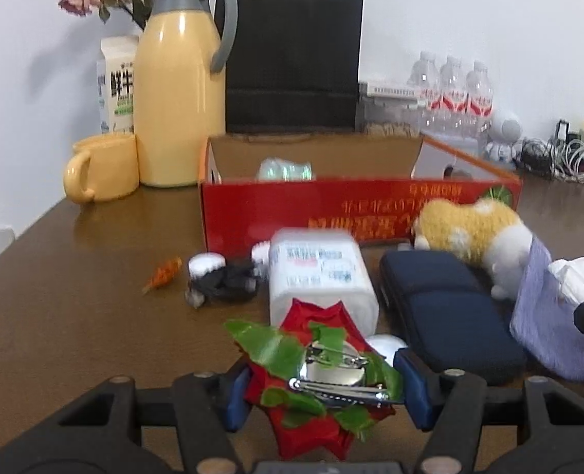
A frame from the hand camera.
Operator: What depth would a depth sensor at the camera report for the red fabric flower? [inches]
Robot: 4.6
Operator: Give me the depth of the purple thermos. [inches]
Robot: Not in the image.
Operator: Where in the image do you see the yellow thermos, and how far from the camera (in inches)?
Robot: (180, 99), 19.2 inches
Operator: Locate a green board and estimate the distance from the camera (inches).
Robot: No green board visible.
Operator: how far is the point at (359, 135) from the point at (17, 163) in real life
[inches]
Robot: 30.9
